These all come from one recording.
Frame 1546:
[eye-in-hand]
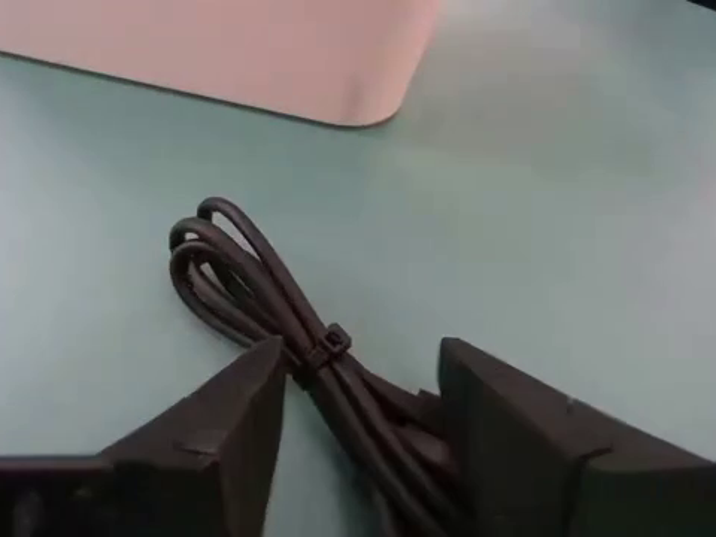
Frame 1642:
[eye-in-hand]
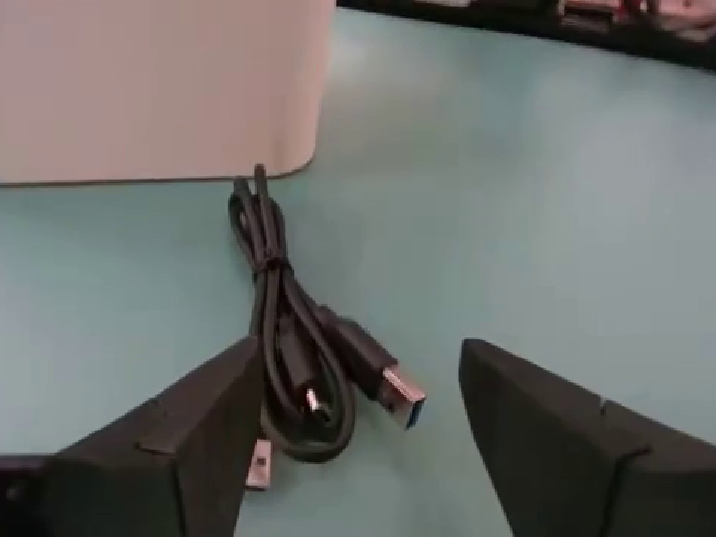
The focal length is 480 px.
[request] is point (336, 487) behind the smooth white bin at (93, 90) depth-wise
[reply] No.
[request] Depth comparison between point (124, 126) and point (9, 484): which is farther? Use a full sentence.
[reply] Of point (124, 126) and point (9, 484), the camera is farther from point (124, 126).
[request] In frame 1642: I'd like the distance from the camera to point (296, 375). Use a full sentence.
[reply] The camera sees point (296, 375) at a depth of 13.6 cm.
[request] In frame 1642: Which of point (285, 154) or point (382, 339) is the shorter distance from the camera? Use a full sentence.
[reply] Of point (285, 154) and point (382, 339), the camera is closer to point (382, 339).
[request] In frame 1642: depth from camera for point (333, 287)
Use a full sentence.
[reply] The estimated depth of point (333, 287) from the camera is 17.7 cm.
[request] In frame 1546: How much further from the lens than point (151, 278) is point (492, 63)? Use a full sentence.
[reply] From the viewpoint, point (492, 63) is farther than point (151, 278) by approximately 8.4 cm.
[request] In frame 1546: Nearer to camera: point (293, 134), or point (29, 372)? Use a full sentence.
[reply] Between point (29, 372) and point (293, 134), the nearer to the camera turns out to be point (29, 372).
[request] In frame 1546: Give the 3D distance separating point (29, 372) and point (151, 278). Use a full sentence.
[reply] The segment joining point (29, 372) and point (151, 278) has a length of 3.7 cm.
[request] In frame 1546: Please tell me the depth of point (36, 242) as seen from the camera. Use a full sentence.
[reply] From where the picture was taken, point (36, 242) is about 12.8 cm away.
